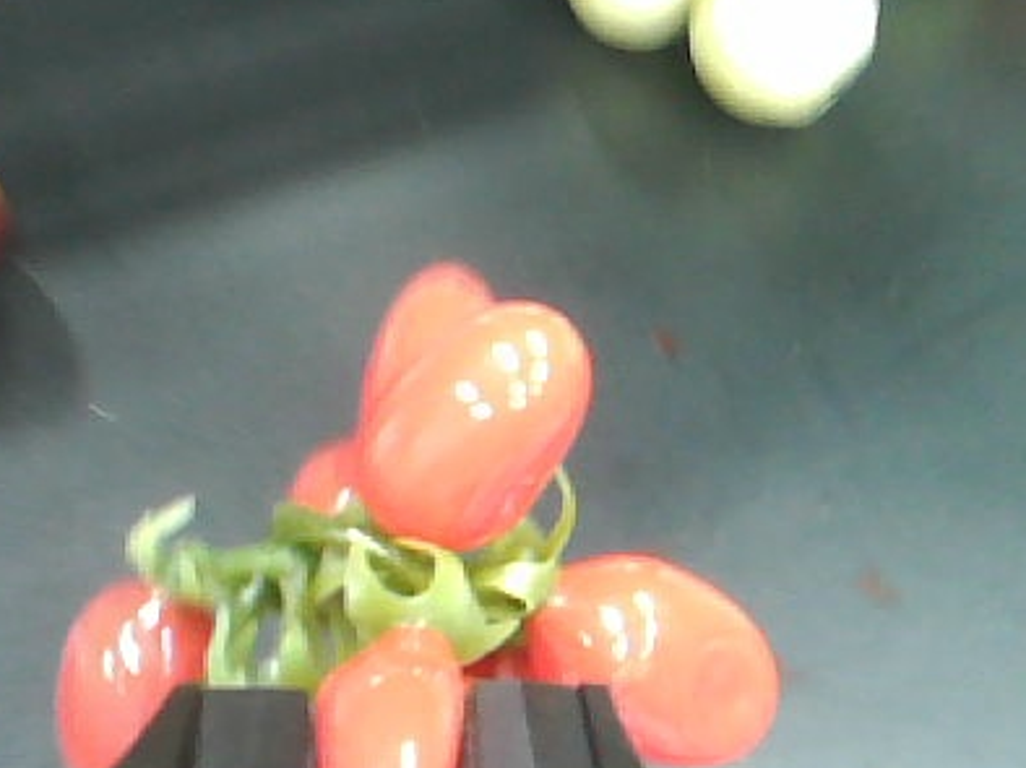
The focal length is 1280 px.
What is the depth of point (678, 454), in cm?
51.1
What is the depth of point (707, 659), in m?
0.145
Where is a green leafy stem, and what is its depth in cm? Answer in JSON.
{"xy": [298, 597], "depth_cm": 15.0}
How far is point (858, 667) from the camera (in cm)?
45.2
